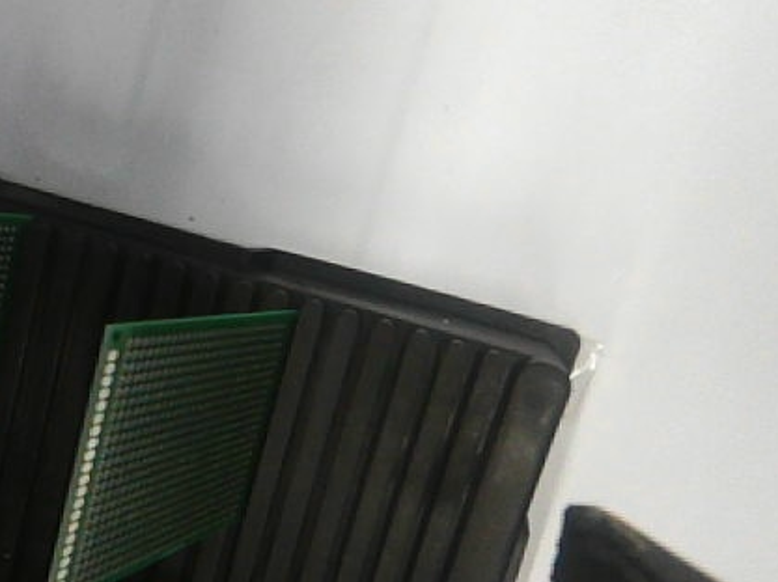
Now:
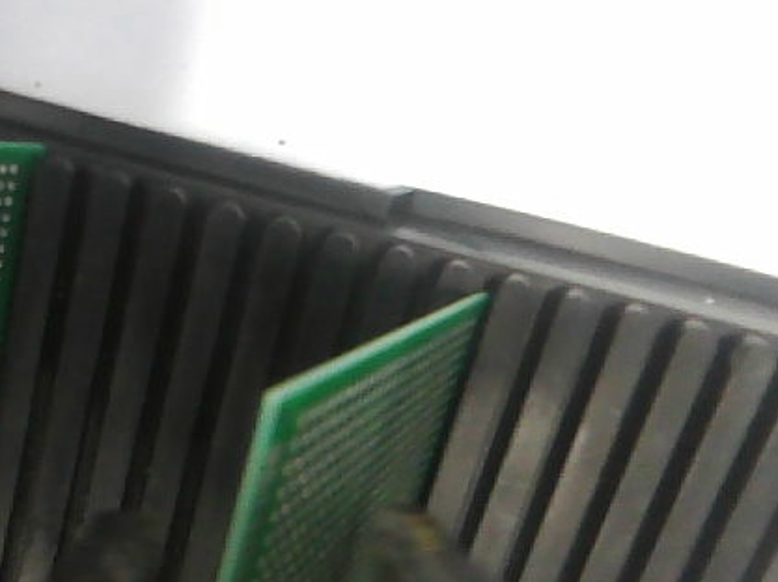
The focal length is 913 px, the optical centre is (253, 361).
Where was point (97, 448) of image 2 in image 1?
[59, 407]
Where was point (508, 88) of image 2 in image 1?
[336, 188]
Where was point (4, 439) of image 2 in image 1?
[1, 400]
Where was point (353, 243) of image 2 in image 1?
[214, 278]
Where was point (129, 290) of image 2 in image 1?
[81, 306]
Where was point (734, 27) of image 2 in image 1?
[477, 153]
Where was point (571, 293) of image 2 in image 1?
[346, 310]
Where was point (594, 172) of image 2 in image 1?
[392, 243]
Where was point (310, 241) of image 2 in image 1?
[190, 277]
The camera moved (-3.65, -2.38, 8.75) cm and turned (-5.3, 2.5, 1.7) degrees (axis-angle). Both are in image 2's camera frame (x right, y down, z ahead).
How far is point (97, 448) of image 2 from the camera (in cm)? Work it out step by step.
Match in image 1: (59, 407)
Lens distortion: small
Corrected for the turn = (59, 407) rotated by (5.3, -2.5, -1.7) degrees = (17, 329)
Shift in y = 329 - 448 = -119 px
Pixels from centre = 329 - 361 = -32 px
Depth = (focal length × move down - pixels from centre × move ahead) / shift = (913 × (-2.38) - (-32) × 8.75) / (-119) = (-2172.94 - (-280)) / (-119) = -1892.94 / (-119) = 15.9 cm
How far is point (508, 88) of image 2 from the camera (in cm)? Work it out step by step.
Match in image 1: (336, 188)
Lens distortion: small
Corrected for the turn = (336, 188) rotated by (5.3, -2.5, -1.7) degrees = (291, 97)
Shift in x = 291 - 508 = -217 px
Pixels from centre = 291 - 253 = 38 px
Depth = (focal length × move right - pixels from centre × move ahead) / shift = (913 × (-3.65) - 38 × 8.75) / (-217) = (-3332.45 - 332.5) / (-217) = -3664.95 / (-217) = 16.9 cm
